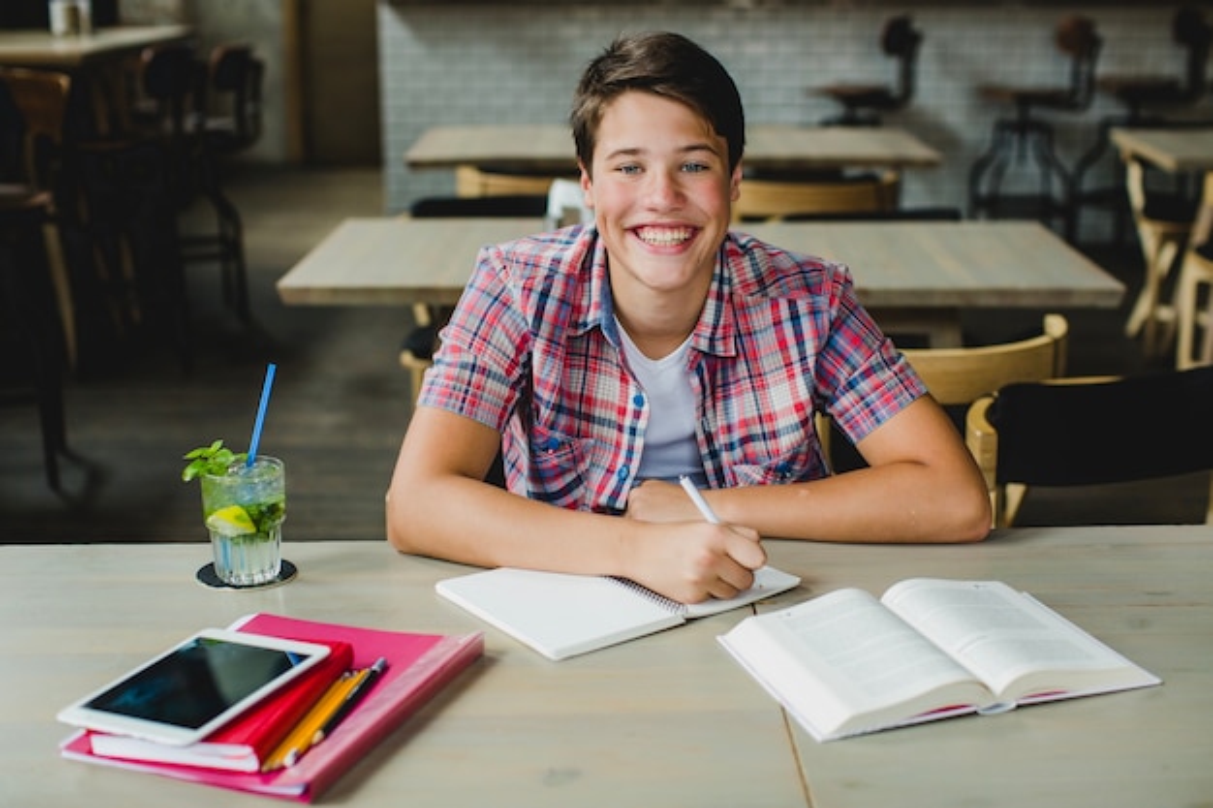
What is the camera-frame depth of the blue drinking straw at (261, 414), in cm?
147.4
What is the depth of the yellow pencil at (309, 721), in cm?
111.5
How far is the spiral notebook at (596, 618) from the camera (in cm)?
139.5
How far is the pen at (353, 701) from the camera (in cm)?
116.6
